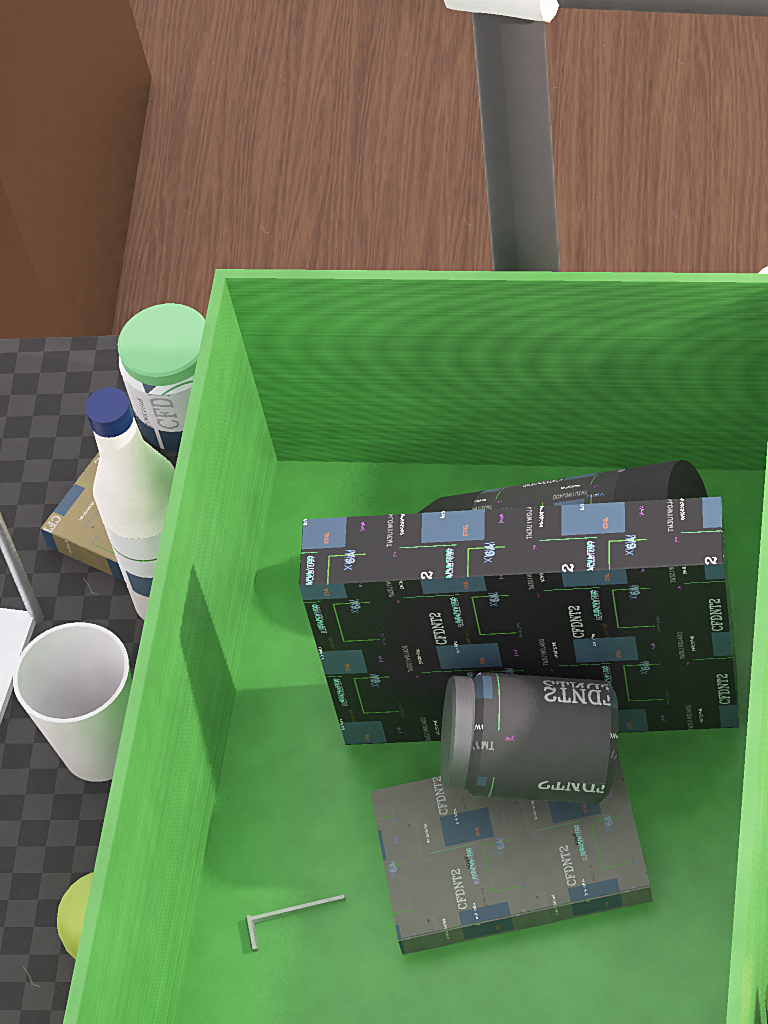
If you measured straight from pixel (385, 738) to the hex key @ (284, 912) with a ruler, what would you get? (in m) Reply in plain English.
Straight line: 0.15 metres.
how far between pixel (366, 705) and the jar @ (529, 737)
(in m) Reply in plain English.
That's roughly 0.15 metres.
Would you say the book @ (502, 861) sits under 1.5 metres away from the camera? (Y/N)
N.
Distance of the jar @ (529, 737) from the lens? (in m) Reply in plain English.
It's 2.05 metres away.
Distance, the box @ (523, 610) to the book @ (502, 861)? (in m) Reply in plain English.
I get 0.18 metres.
